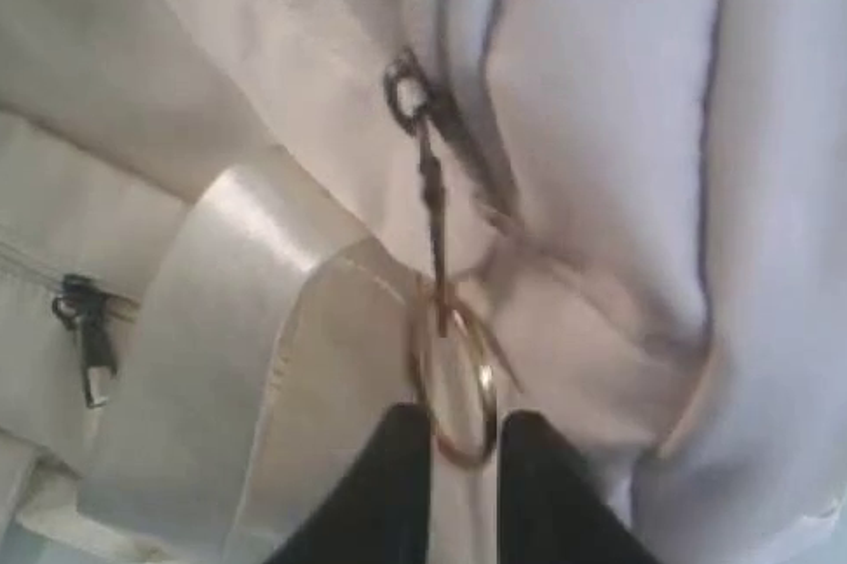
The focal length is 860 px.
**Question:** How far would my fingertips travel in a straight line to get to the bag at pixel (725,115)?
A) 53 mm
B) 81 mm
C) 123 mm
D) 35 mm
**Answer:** B

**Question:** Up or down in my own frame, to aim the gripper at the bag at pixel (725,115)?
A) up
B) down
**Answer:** A

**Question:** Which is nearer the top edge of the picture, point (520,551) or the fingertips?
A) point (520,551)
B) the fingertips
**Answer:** B

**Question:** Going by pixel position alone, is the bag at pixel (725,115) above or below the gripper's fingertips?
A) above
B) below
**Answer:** A

